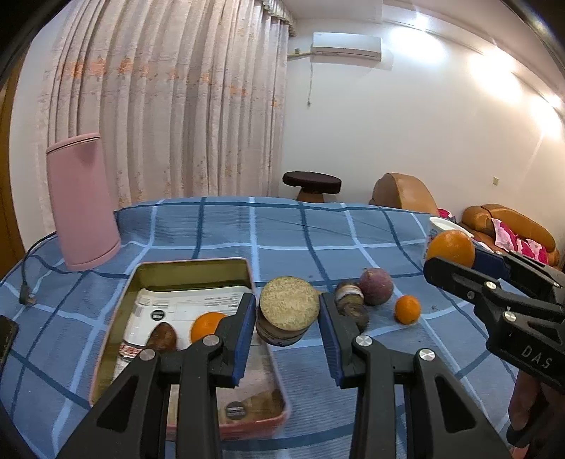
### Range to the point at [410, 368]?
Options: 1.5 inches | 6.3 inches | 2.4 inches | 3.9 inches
2.4 inches

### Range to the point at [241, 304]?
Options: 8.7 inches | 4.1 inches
4.1 inches

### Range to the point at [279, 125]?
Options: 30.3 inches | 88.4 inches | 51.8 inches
88.4 inches

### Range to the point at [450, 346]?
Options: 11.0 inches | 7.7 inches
7.7 inches

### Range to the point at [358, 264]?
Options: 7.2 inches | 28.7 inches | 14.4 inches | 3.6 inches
14.4 inches

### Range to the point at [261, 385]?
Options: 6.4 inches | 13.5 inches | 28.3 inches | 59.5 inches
6.4 inches

